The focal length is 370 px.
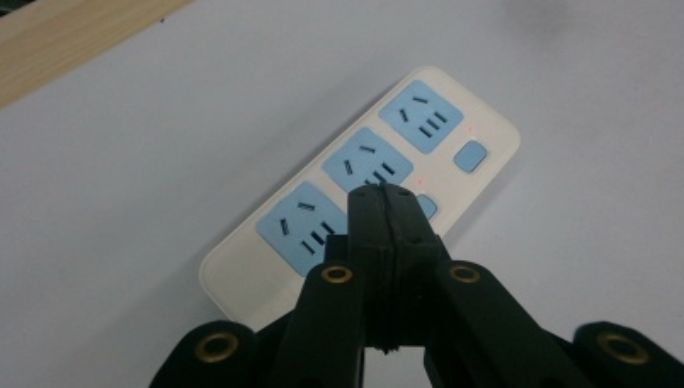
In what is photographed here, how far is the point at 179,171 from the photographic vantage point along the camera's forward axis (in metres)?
0.21

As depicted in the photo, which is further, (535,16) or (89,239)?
(535,16)

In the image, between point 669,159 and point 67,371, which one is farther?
point 669,159

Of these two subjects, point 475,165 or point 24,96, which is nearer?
point 475,165

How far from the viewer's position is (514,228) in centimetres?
20.4

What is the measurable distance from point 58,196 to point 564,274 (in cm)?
27.6

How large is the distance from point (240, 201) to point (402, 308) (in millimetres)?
142

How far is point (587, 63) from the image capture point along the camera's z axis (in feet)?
0.81

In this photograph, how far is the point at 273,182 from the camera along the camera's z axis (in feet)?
0.68

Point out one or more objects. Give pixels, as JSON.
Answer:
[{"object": "power strip", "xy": [358, 182]}]

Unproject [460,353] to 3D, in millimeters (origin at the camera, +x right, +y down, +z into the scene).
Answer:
(19, 26, 60)

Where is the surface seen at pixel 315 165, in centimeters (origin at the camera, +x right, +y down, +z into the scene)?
(-1.3, -1.4, 18.0)

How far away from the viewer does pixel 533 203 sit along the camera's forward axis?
0.21 m

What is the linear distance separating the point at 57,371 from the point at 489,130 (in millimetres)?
240

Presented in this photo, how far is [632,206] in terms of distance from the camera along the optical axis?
21.1cm

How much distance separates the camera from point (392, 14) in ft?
0.83

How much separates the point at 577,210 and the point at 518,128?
59 mm

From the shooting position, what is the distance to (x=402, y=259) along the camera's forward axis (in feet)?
0.26
